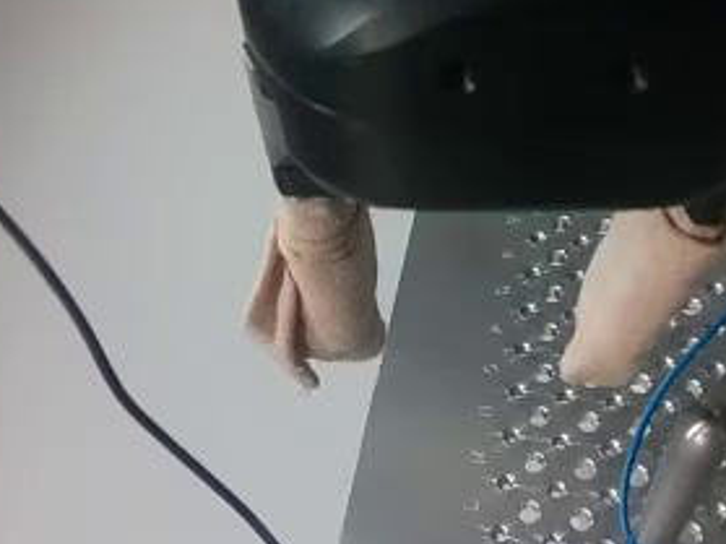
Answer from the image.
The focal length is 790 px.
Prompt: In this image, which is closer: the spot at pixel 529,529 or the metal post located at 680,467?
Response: The closer one is the metal post located at 680,467.

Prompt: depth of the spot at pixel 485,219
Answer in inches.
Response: Approximately 15.1 inches.

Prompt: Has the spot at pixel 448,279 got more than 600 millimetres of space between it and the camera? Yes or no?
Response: No

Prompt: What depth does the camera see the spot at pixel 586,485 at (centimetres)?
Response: Its depth is about 30.4 centimetres.

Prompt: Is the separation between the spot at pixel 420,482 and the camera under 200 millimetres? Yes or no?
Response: No

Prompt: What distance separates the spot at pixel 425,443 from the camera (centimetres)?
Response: It's 32.7 centimetres away.

